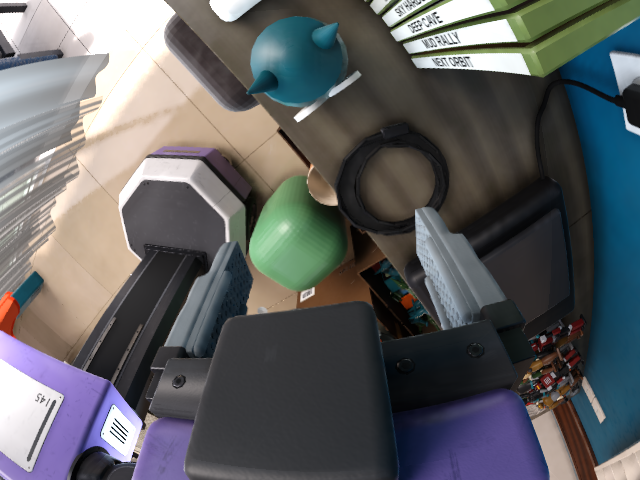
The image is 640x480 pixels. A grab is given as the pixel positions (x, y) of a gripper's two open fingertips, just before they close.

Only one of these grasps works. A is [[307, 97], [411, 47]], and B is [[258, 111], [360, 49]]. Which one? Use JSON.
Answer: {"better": "B", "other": "finger_hits_object"}

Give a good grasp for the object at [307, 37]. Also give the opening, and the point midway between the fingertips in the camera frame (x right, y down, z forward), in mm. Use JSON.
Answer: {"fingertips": [[274, 115], [327, 9]], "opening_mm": 82, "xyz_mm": [-13, -117, 170]}

